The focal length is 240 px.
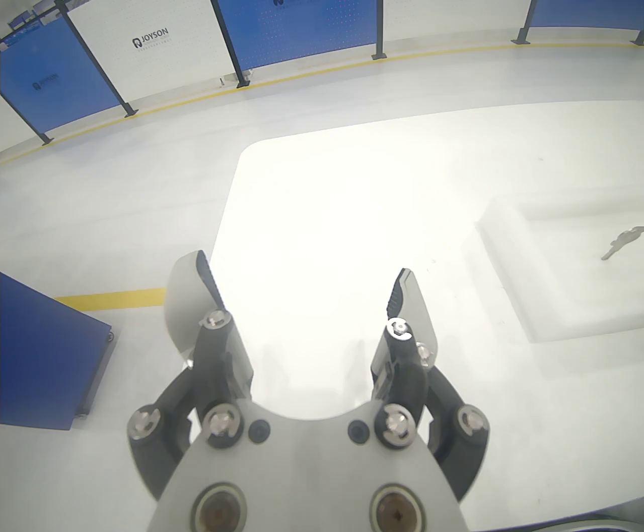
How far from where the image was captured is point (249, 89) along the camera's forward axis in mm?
2401

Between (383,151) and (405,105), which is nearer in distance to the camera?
(383,151)

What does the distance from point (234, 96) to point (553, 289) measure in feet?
9.713

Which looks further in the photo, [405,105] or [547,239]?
[405,105]

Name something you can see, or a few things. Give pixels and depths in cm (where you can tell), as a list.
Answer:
- small metal key (617, 244)
- shallow white tray (508, 236): 28.6 cm

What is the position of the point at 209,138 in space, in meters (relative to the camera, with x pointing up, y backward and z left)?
(1.070, -1.956, 0.946)

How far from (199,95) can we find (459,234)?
3.243 meters

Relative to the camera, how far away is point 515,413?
0.203 meters

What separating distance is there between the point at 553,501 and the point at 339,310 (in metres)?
0.240

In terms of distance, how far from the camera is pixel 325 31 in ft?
7.274

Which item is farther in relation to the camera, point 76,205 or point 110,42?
point 110,42

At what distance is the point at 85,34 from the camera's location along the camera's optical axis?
1951 millimetres

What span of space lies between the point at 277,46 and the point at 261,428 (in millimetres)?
3177

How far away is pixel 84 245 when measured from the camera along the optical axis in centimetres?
150.7

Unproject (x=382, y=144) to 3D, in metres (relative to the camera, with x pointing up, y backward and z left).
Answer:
(0.224, -0.445, -0.112)

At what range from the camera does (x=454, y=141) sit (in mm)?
422

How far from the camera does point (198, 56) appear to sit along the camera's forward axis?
2254 millimetres

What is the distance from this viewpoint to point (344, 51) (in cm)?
235.4
